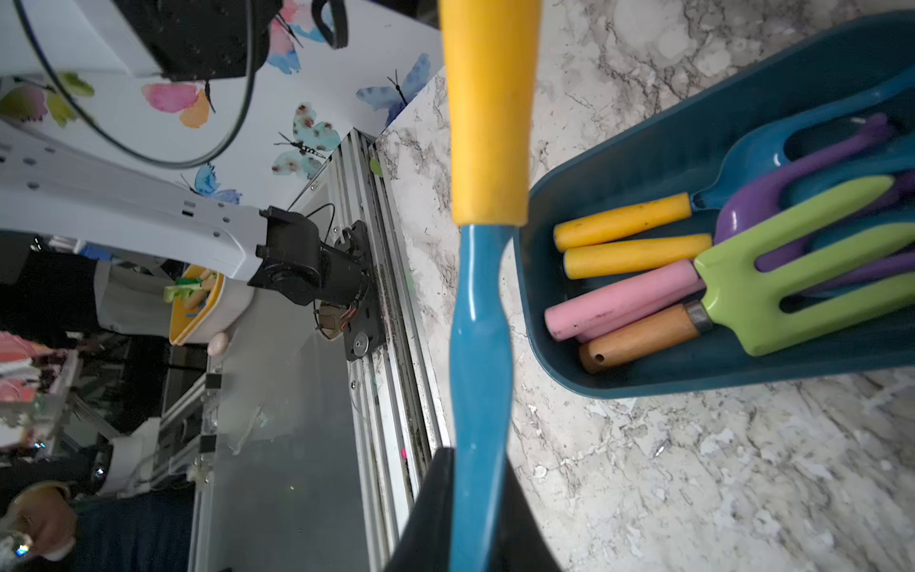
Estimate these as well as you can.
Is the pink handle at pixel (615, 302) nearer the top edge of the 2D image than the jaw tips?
yes

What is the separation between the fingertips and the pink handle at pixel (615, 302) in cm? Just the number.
17.3

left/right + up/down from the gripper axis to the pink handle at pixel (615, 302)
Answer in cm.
10.7 right / 2.4 down

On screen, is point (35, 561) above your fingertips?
no

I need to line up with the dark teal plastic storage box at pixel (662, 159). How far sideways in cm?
15.4 right

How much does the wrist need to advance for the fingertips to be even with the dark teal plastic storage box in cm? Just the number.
19.9

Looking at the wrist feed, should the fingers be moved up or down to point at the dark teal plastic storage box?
up

